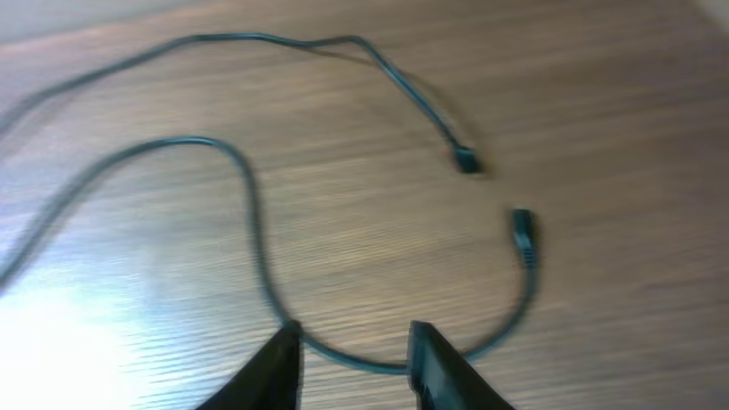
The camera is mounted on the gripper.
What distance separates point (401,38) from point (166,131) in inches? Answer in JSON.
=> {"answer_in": 9.0}
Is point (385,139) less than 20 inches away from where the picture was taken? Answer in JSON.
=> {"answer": true}
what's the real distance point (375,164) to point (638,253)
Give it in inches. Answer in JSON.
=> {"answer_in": 7.2}
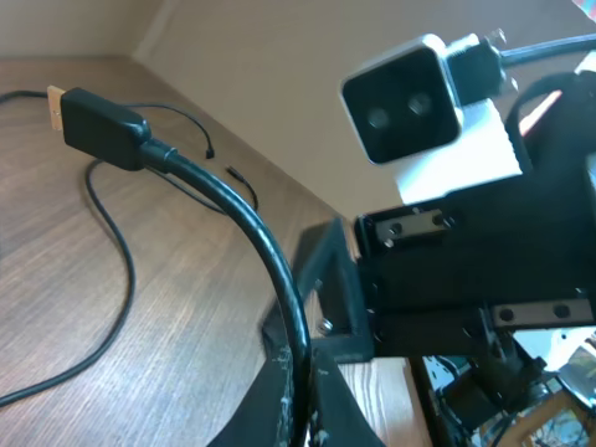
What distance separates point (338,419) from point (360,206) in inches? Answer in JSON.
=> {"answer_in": 37.9}
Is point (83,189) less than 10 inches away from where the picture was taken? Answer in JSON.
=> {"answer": false}
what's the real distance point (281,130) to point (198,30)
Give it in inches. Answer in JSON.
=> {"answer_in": 11.0}
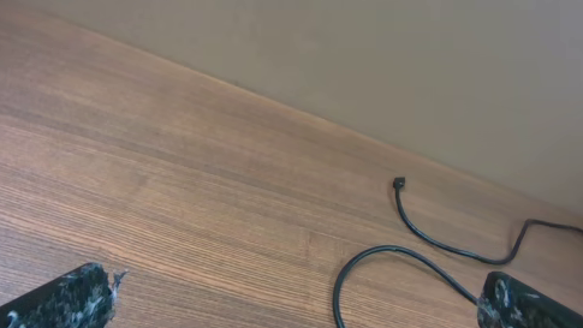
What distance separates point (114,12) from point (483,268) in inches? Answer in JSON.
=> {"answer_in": 23.7}
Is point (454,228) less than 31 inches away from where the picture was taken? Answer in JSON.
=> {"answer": true}
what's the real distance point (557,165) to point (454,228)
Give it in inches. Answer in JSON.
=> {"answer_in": 12.3}
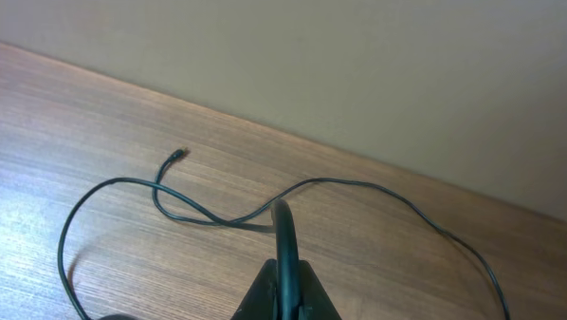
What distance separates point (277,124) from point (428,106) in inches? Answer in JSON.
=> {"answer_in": 11.2}
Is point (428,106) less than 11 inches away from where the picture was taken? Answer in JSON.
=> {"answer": false}
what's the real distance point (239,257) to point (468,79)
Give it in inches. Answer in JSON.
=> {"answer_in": 17.5}
